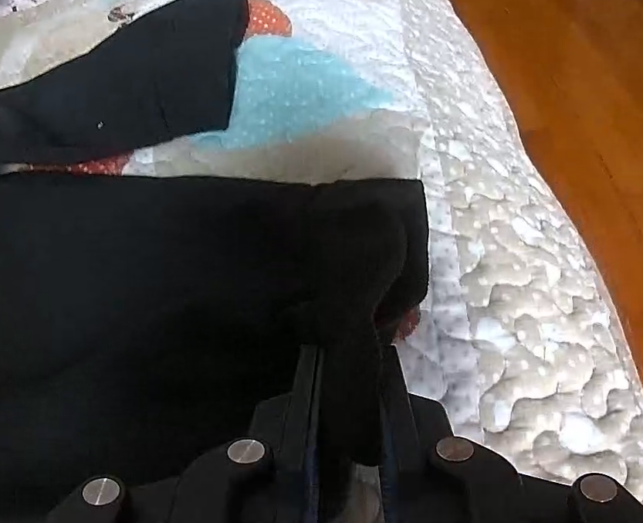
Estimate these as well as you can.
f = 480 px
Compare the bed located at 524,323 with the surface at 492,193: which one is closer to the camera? The bed located at 524,323.
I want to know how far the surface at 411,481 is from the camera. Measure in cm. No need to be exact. About 7 centimetres.
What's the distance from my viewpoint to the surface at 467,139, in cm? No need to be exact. About 23 centimetres.
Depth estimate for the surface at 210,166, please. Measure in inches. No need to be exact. About 8 inches.
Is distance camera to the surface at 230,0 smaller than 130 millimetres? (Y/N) N.
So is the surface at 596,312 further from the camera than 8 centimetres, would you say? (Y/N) Y.
